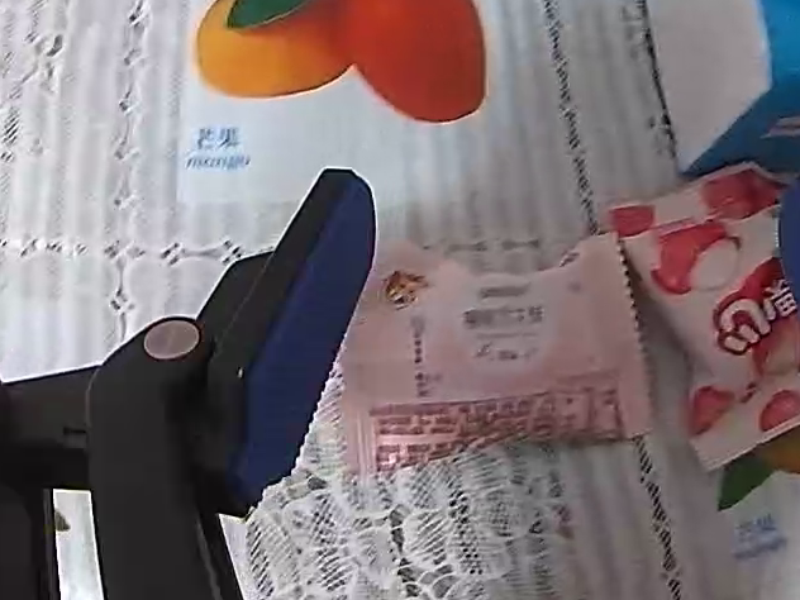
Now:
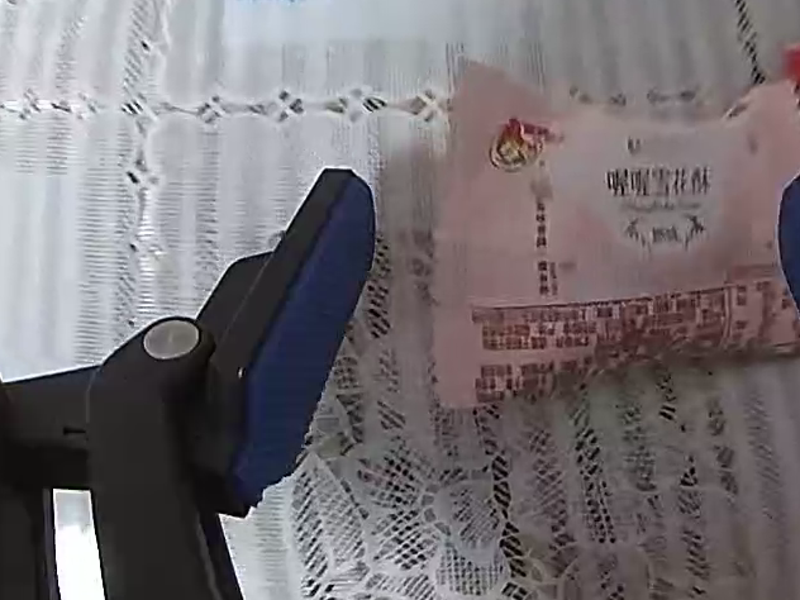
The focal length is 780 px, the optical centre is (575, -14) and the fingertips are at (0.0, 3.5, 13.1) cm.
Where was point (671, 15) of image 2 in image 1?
[523, 179]
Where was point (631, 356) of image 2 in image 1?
[487, 440]
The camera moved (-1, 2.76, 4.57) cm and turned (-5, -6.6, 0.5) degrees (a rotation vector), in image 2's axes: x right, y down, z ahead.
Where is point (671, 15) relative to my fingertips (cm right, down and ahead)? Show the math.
Same point in image 1: (523, 179)
Lens distortion: small
Corrected for the turn = (523, 179) rotated by (5, 6.6, -0.5) degrees = (614, 108)
Disparity in y = 108 - 15 = 93 px
Pixels from centre = 108 - (-14) = 122 px
Depth = (focal length * move down - pixels from centre * move ahead) / disparity = (780 * 2.76 - 122 * 4.57) / 93 = (2152.8 - 557.54) / 93 = 1595.26 / 93 = 17.2 cm
Right of the camera = (x - centre x) * depth / focal length = (671 - 575) * 17.2 / 780 = 2.1 cm
Down from the camera = (y - centre y) * depth / focal length = (15 - (-14)) * 17.2 / 780 = 0.6 cm
Offset = (right, down, depth) - fingertips = (2.1, 0.6, 17.2) - (0.0, 3.5, 13.1) = (2.1, -2.9, 4.1) cm
Is that point where the fingertips would close? no
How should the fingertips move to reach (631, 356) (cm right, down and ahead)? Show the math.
Same point in image 1: (487, 440)
Lens distortion: too large to triangulate
Depth ~ 11.6 cm
Right of the camera ~ 0.9 cm
Down from the camera ~ 6.0 cm
Offset = (right, down, depth) - fingertips = (0.9, 6.0, 11.6) - (0.0, 3.5, 13.1) = (0.9, 2.5, -1.5) cm
Is that point where the fingertips would close? no
